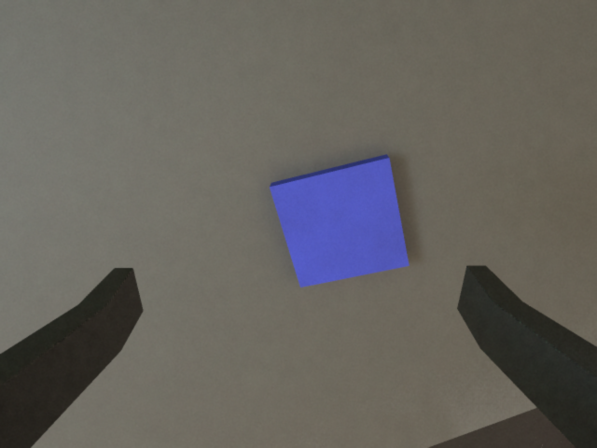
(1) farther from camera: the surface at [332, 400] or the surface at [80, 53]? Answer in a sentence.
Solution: The surface at [332, 400] sits farther back.
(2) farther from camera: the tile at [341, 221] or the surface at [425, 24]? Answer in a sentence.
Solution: The tile at [341, 221] sits farther back.
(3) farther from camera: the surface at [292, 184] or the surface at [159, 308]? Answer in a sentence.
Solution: The surface at [159, 308] sits farther back.
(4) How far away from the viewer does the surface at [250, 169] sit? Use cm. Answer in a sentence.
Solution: The camera is 22.5 centimetres from the surface at [250, 169].
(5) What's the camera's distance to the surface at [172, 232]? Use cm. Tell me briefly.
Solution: Close to 24.4 centimetres.
